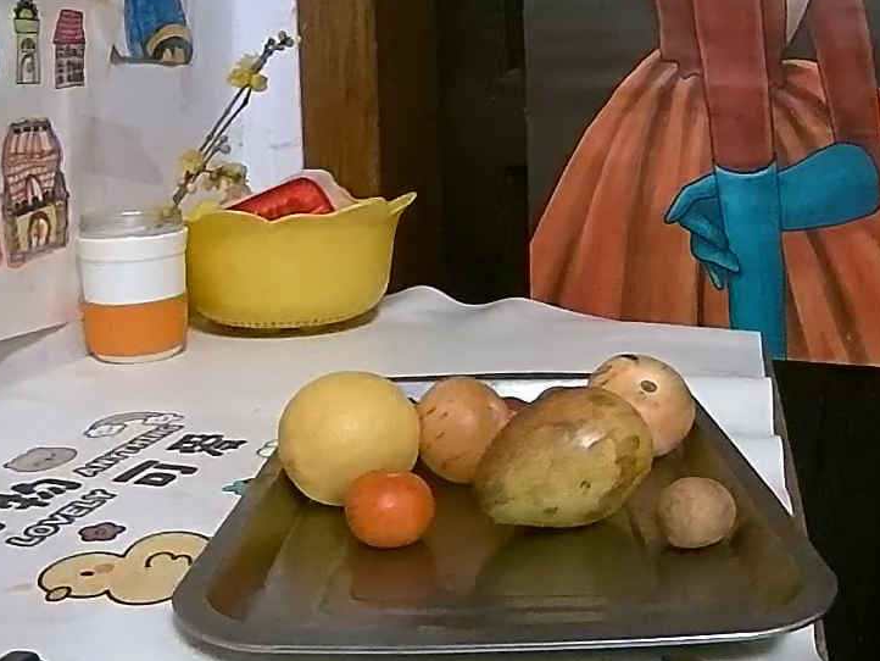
**Question:** Can you confirm whether the mango is narrower than 12 centimeters?
**Answer:** yep

**Question:** To reach the little brown nut-like fruit @ 695,512, does the yellow citrus need to go left or right, judging by the image?
**Answer:** right

**Question:** Toward which side of the frame must the small tangerine be moved to get to the mango? Say left or right.
**Answer:** right

**Question:** Which way across the photo must the little brown nut-like fruit @ 695,512 be dragged so that it reaches the metal tray @ 502,595? Answer right or left.
**Answer:** left

**Question:** On screen, is the metal tray @ 502,595 positioned down or up compared with the yellow citrus?
**Answer:** down

**Question:** Would a finger opening of 6 centimeters be too small for the small tangerine?
**Answer:** nope

